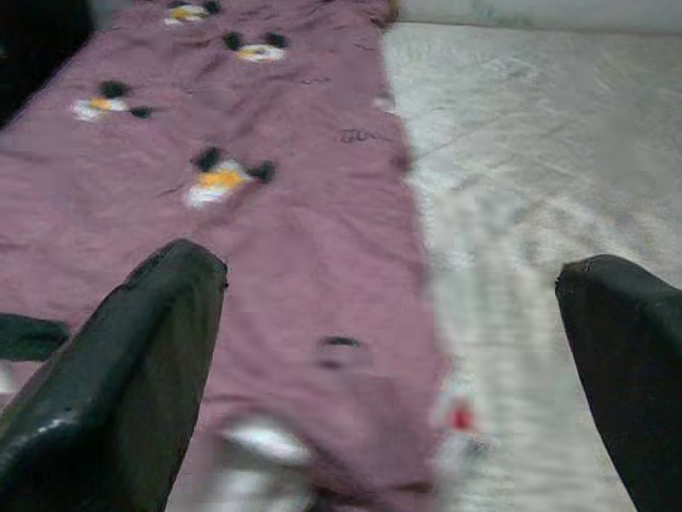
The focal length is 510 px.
At what distance from the camera does the point at (345, 162) appear? Answer: 71.2 cm
What's the straight distance from the point at (1, 341) over to the point at (345, 162)? Answer: 44.6 cm
Camera-to-point at (541, 356) range? Answer: 49.8 cm
Compared with the point at (386, 150), is the point at (423, 390) closer to the camera? (Y/N) Answer: Y
As seen in the photo, which lies farther from the camera: the point at (218, 204) or the point at (1, 341)? Answer: the point at (218, 204)
